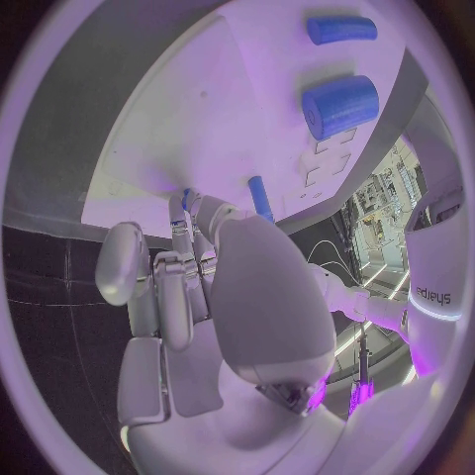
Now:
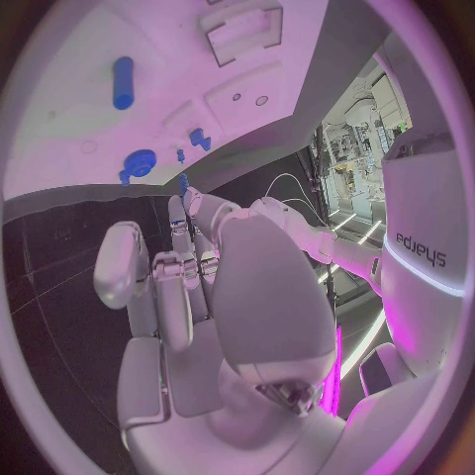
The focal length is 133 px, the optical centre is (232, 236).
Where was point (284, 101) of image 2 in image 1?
[330, 190]
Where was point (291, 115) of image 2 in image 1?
[332, 196]
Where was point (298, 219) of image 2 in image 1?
[336, 282]
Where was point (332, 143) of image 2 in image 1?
[359, 194]
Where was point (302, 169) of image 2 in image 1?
[335, 232]
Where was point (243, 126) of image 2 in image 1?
[299, 209]
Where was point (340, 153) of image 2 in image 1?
[367, 203]
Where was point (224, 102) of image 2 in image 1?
[293, 199]
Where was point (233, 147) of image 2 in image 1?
[284, 222]
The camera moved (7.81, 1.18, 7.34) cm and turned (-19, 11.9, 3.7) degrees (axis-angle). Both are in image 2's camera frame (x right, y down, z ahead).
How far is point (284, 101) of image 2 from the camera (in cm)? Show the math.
Same point in image 1: (330, 190)
Lens distortion: too large to triangulate
Estimated depth ≈ 19.4 cm
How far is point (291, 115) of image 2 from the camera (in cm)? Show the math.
Same point in image 1: (332, 196)
Lens distortion: too large to triangulate
Estimated depth ≈ 25.0 cm
